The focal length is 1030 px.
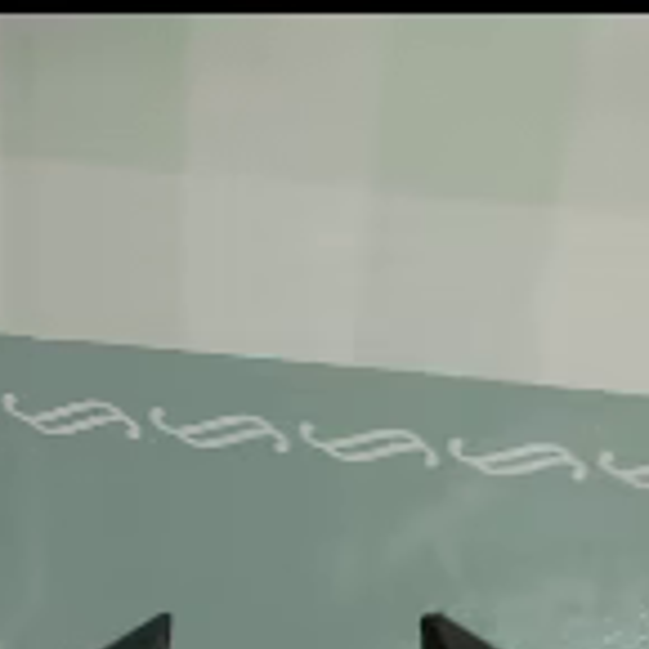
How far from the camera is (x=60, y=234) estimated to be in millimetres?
235

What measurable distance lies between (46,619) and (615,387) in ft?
0.52

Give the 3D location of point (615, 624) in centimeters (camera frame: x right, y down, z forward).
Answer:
(7.5, 7.7, 26.0)

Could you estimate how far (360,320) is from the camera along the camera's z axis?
0.786 feet

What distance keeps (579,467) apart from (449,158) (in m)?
0.08

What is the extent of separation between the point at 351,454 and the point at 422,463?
0.69 inches

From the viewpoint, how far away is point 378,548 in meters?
0.26

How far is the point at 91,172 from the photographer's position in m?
0.23

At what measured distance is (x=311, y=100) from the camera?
0.746 ft

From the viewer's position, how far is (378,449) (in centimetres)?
24.8

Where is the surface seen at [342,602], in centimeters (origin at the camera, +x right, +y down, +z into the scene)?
(0.5, 7.2, 26.1)

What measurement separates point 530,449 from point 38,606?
0.14 m

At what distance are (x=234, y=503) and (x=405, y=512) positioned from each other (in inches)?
1.68

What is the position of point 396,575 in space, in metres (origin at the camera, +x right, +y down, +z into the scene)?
(0.018, 0.064, 0.258)

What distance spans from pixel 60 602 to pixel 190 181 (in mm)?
117

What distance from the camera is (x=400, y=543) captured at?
256 millimetres

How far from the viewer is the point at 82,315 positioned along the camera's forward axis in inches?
9.47

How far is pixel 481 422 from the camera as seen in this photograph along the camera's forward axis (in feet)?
0.81
